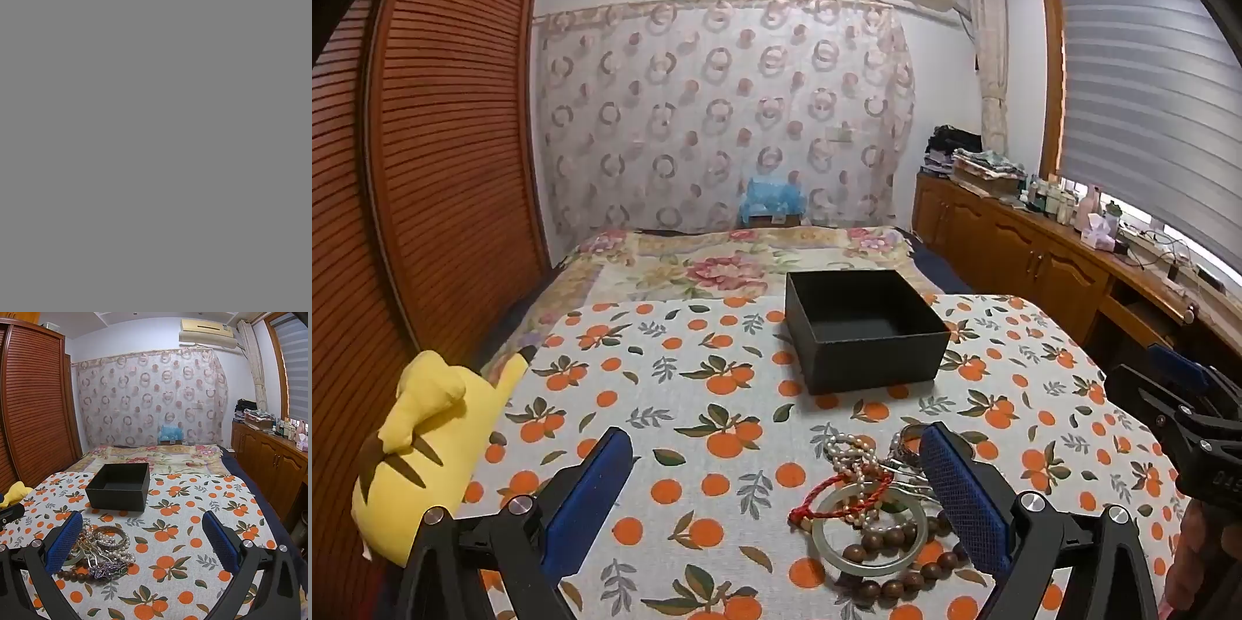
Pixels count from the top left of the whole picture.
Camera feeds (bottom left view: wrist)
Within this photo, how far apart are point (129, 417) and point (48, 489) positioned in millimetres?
1915

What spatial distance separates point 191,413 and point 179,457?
1.050 m

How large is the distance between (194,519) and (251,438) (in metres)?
1.743

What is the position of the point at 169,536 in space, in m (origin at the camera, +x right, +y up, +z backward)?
(0.030, -0.126, -0.240)

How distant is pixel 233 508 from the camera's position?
288 mm

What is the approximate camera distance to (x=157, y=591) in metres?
0.146

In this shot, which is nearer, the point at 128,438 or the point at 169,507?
the point at 169,507

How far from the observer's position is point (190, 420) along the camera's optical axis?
2.074 m

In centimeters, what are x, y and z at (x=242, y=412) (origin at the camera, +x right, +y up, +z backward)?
(128.2, 77.3, -171.3)

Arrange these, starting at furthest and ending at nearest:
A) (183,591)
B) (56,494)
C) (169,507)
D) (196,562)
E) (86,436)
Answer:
(86,436), (56,494), (169,507), (196,562), (183,591)

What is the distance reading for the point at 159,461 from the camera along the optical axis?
1278mm

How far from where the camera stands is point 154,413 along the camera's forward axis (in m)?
2.085

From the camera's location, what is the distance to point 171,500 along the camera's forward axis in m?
0.333

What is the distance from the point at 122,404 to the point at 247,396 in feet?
6.464

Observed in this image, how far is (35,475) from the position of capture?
81.3 cm

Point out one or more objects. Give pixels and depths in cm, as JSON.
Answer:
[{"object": "floral bedspread", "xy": [162, 454], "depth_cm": 141.7}, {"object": "circle-patterned curtain", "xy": [150, 397], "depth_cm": 198.9}]

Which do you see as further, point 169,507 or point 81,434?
point 81,434

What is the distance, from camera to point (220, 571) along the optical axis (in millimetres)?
164
